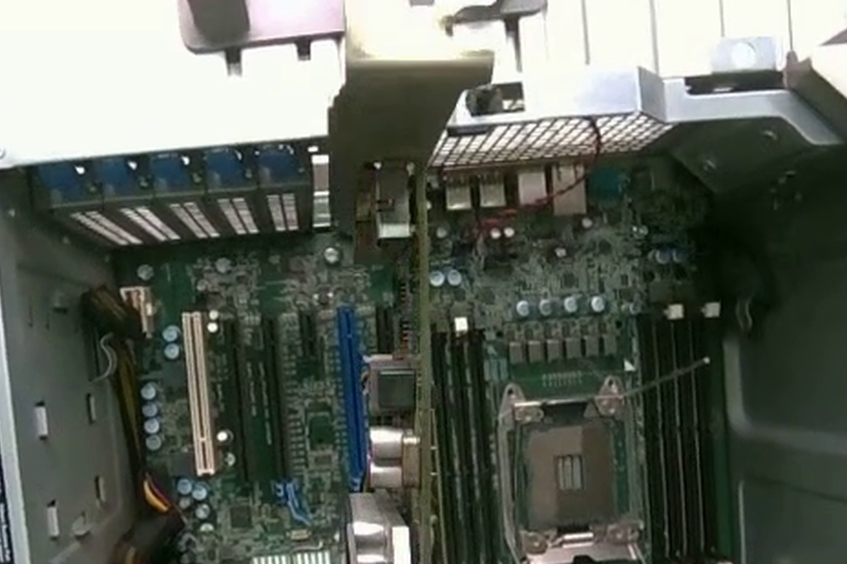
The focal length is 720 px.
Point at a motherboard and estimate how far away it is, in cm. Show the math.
Location: (572, 307)
Endpoints: (156, 468), (719, 422)
Size in pixels = √((719 − 156)² + (468 − 422)²) = 565 px
Real size ≈ 31.0 cm
Depth = focal length × real size / size in pixels = 720 × 31.0 / 565 = 39.5 cm
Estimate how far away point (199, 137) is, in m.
0.236
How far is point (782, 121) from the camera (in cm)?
26.2
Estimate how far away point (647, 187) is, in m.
0.383
